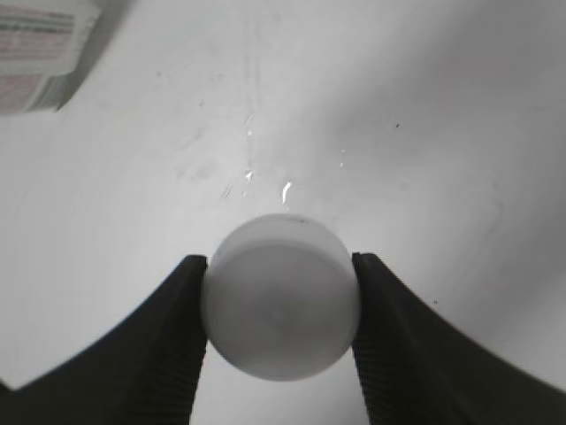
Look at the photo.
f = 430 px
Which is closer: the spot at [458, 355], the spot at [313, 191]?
The spot at [458, 355] is the nearer one.
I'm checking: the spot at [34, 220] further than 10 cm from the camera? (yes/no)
yes
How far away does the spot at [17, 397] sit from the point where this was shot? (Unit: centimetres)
Close to 6.1 cm.
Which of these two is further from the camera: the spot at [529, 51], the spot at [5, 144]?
I think the spot at [5, 144].
